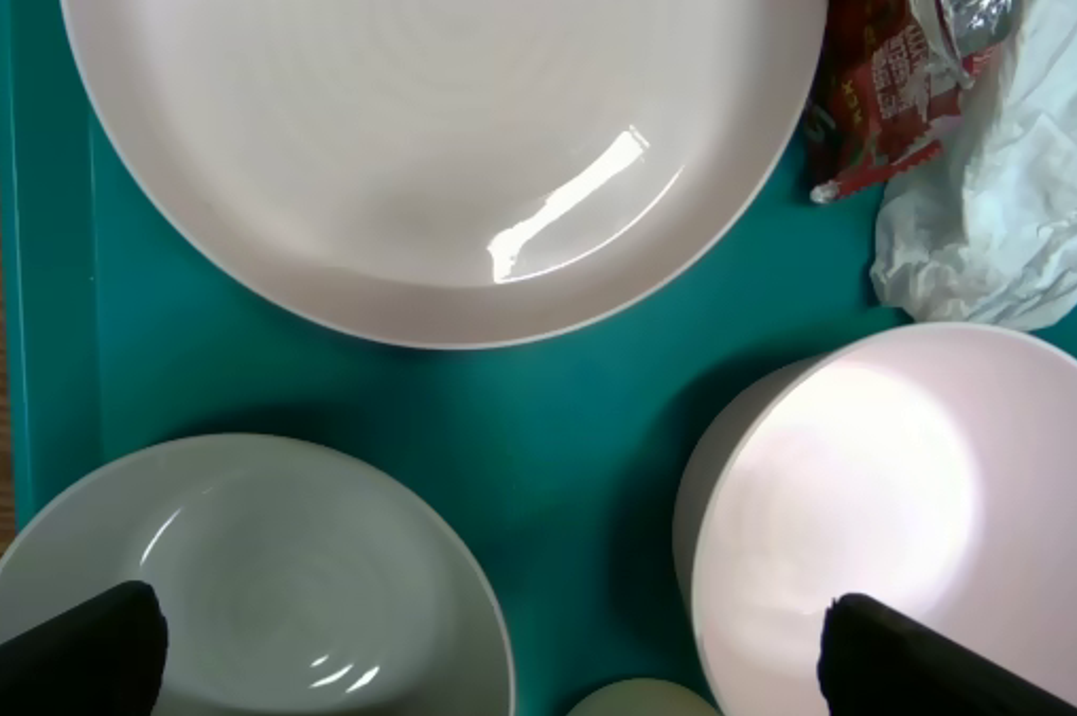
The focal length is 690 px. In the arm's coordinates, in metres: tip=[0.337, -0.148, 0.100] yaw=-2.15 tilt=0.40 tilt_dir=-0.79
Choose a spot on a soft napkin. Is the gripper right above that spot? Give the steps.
Soft napkin: pixel (999, 221)
Where the gripper would land: (460, 474)
Offset right in the image: about 0.135 m
Offset up in the image: about 0.071 m
Image right, in the arm's axes = (cos(yaw), sin(yaw)) = (cos(-2.15), sin(-2.15)) = (-0.547, -0.837)
Image up, in the arm's axes = (-sin(yaw), cos(yaw)) = (0.837, -0.547)
Move = offset right * image right + offset up * image up = 0.135 * (-0.547, -0.837) + 0.071 * (0.837, -0.547) = (-0.014, -0.152) m
Target = tip + move = (0.337, -0.148) + (-0.014, -0.152) = (0.323, -0.300) m
Distance to move = sqrt((-0.014)^2 + (-0.152)^2) = 0.153 m
Lined up (within 0.02 m)? 0.153 >= 0.02, so no
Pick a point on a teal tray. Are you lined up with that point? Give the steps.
Teal tray: pixel (539, 433)
Where the gripper would land: (460, 474)
Offset right in the image: about 0.022 m
Offset up in the image: about 0.012 m
Image right, in the arm's axes = (cos(yaw), sin(yaw)) = (cos(-2.15), sin(-2.15)) = (-0.547, -0.837)
Image up, in the arm's axes = (-sin(yaw), cos(yaw)) = (0.837, -0.547)
Move = offset right * image right + offset up * image up = 0.022 * (-0.547, -0.837) + 0.012 * (0.837, -0.547) = (-0.002, -0.025) m
Target = tip + move = (0.337, -0.148) + (-0.002, -0.025) = (0.335, -0.173) m
Distance to move = sqrt((-0.002)^2 + (-0.025)^2) = 0.025 m
Lined up (within 0.02 m)? 0.025 >= 0.02, so no
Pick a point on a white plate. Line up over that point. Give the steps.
White plate: pixel (454, 166)
Where the gripper would land: (460, 474)
Offset right in the image: about -0.003 m
Offset up in the image: about 0.085 m
Image right, in the arm's axes = (cos(yaw), sin(yaw)) = (cos(-2.15), sin(-2.15)) = (-0.547, -0.837)
Image up, in the arm's axes = (-sin(yaw), cos(yaw)) = (0.837, -0.547)
Move = offset right * image right + offset up * image up = -0.003 * (-0.547, -0.837) + 0.085 * (0.837, -0.547) = (0.073, -0.044) m
Target = tip + move = (0.337, -0.148) + (0.073, -0.044) = (0.410, -0.192) m
Distance to move = sqrt(0.073^2 + (-0.044)^2) = 0.085 m
Lined up before the move (within 0.02 m)? 0.085 >= 0.02, so no
